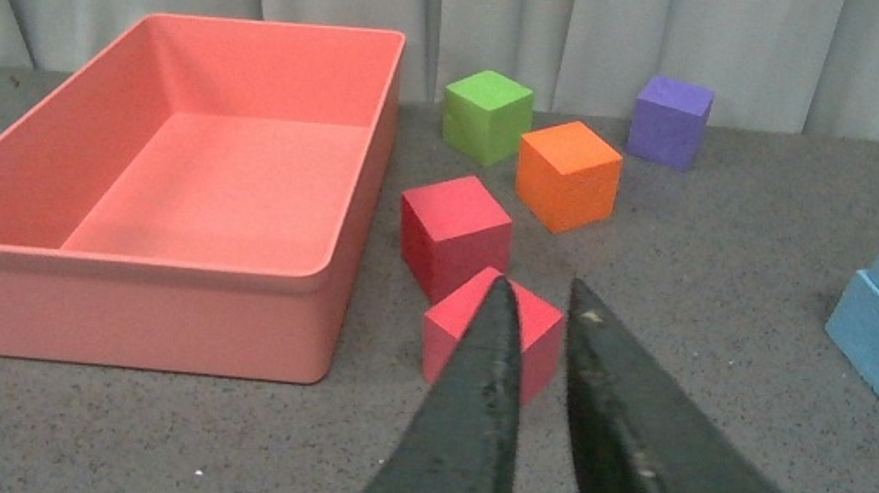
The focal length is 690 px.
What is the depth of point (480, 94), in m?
0.627
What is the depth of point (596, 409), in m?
0.081
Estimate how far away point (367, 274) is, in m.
0.511
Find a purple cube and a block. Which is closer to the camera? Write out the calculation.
Purple cube: pixel (670, 108), depth ≈ 62.6 cm
Block: pixel (455, 229), depth ≈ 46.7 cm
Compare the depths: 46.7 < 62.6
Answer: block
